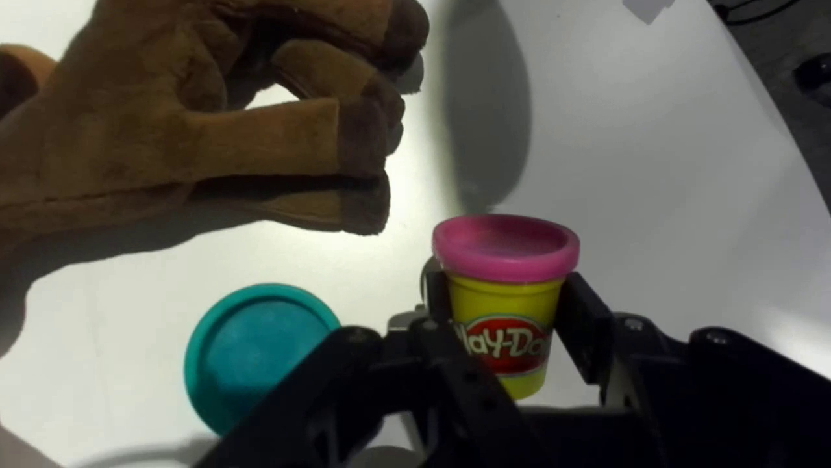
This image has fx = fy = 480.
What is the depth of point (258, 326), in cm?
15.9
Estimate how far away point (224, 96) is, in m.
0.184
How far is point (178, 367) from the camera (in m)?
0.198
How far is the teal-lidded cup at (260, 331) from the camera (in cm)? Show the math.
Real span ≈ 4.8 cm
Endpoints: (189, 399), (304, 290)
Apparent span = sqrt((304 - 189)^2 + (399 - 290)^2) = 158 px
Distance = focal length * real span / apparent span = 480 * 4.8 / 158 = 14.6 cm
